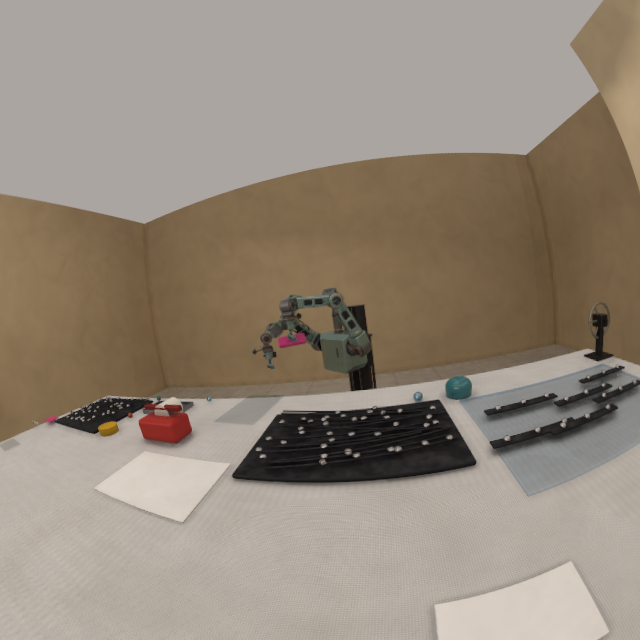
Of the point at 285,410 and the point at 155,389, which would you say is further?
the point at 155,389

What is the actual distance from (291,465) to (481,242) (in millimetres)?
4015

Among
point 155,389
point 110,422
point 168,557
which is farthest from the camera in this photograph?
point 155,389

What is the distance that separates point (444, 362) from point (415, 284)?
4.035ft

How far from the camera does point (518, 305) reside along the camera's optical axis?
347.0cm

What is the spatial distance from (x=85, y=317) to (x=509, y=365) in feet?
19.709

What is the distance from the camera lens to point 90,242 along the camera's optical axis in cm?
310.5

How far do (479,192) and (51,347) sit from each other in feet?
20.952

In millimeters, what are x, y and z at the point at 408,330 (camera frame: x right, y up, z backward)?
(1263, -150, -3809)

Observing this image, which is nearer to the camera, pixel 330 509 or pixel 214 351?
pixel 330 509

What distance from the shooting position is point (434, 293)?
145.28 inches

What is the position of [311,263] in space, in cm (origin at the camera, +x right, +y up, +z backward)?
(-12.3, 81.6, -393.7)

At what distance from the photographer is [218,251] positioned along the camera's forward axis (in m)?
4.160

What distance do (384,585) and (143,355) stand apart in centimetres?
501.0

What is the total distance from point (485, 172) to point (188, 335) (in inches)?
219.82

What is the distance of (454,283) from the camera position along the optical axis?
362.3 cm

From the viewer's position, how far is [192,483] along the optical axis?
673mm

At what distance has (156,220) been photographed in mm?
4317

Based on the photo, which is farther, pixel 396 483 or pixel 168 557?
pixel 396 483

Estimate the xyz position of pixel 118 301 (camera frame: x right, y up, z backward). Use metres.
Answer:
(-3.306, 0.304, -3.696)

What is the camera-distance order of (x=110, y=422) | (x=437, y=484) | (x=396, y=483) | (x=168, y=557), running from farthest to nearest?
1. (x=110, y=422)
2. (x=396, y=483)
3. (x=437, y=484)
4. (x=168, y=557)

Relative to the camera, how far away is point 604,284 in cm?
212.2

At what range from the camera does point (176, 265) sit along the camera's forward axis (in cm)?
432.4
